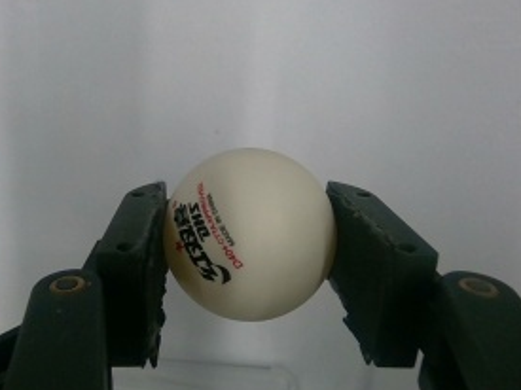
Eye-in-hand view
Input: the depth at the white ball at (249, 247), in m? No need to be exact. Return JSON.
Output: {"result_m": 0.07}
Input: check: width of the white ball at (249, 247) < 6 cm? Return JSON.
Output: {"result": true}
